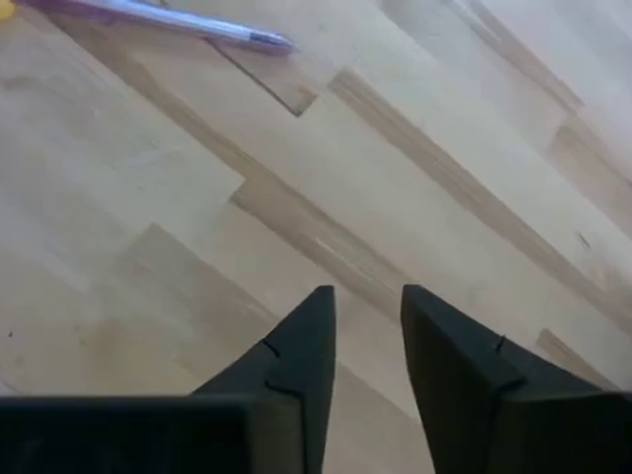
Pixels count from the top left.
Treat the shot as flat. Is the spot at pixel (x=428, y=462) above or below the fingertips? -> In the shot, the spot at pixel (x=428, y=462) is below the fingertips.
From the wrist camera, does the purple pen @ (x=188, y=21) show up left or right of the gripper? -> Pretty sure it's left.
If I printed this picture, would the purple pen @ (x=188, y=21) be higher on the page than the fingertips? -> Yes.
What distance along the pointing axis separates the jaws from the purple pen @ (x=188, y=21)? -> Still 14.5cm.
